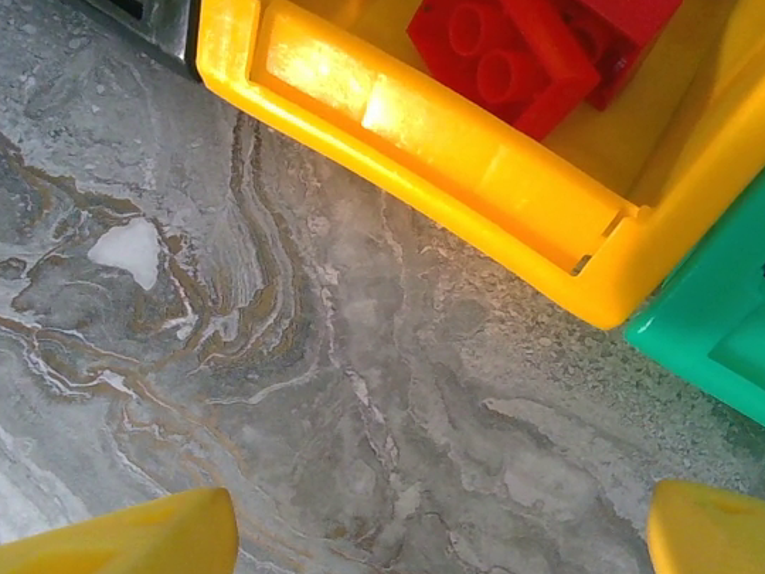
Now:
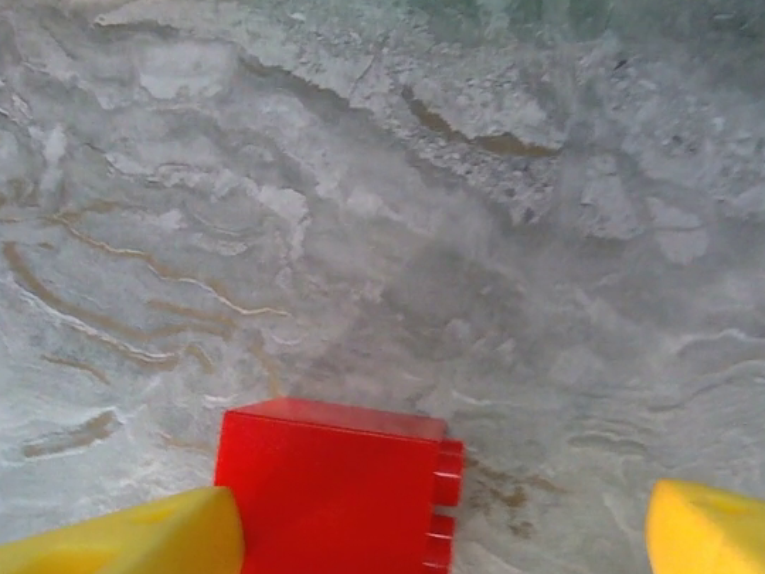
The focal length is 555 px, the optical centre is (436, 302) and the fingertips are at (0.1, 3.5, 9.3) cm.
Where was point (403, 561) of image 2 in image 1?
out of view
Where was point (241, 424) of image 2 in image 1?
out of view
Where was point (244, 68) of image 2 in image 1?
[598, 508]
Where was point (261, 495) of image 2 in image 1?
out of view
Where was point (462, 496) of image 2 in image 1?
out of view
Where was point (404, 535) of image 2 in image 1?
out of view
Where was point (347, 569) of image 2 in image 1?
out of view
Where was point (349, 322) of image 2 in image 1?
out of view
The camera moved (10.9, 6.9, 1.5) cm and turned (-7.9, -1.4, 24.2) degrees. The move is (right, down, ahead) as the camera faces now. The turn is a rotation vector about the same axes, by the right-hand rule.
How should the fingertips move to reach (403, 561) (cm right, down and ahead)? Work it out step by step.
Same point in image 1: out of view, so can't triangulate
Depth by eye ≈ 9.3 cm
Right of the camera = (x − centre x) × depth / focal length = (403 − 436) × 9.3 / 555 = -0.6 cm
Down from the camera = (y − centre y) × depth / focal length = (561 − 302) × 9.3 / 555 = 4.3 cm
Offset = (right, down, depth) − fingertips = (-0.6, 4.3, 9.3) − (0.1, 3.5, 9.3) = (-0.7, 0.8, 0.0) cm
Between the fingers? yes
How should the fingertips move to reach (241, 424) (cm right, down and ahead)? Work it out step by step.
Same point in image 1: out of view, so can't triangulate
Depth by eye ≈ 9.5 cm
Right of the camera = (x − centre x) × depth / focal length = (241 − 436) × 9.5 / 555 = -3.3 cm
Down from the camera = (y − centre y) × depth / focal length = (424 − 302) × 9.5 / 555 = 2.1 cm
Offset = (right, down, depth) − fingertips = (-3.3, 2.1, 9.5) − (0.1, 3.5, 9.3) = (-3.4, -1.4, 0.2) cm
Between the fingers? maybe
